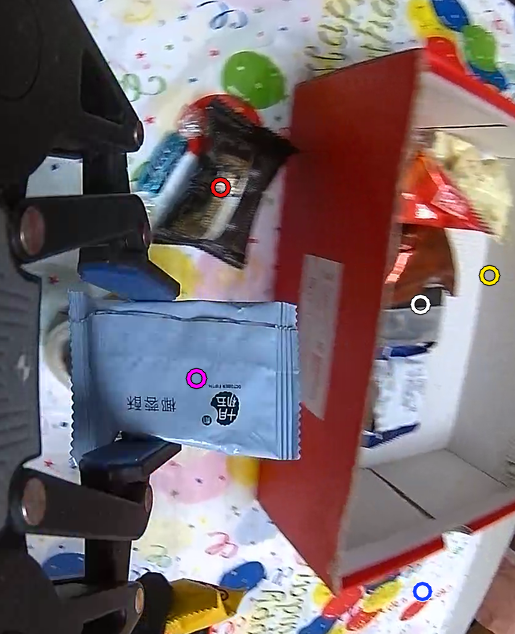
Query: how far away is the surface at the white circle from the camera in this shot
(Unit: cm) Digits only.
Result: 31.1
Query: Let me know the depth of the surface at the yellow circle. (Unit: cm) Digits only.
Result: 36.1
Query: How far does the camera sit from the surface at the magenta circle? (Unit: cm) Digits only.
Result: 14.2
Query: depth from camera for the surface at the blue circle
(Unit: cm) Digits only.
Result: 47.2
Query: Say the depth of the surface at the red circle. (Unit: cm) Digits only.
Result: 23.1
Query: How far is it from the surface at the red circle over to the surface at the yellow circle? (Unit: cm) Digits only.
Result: 25.5
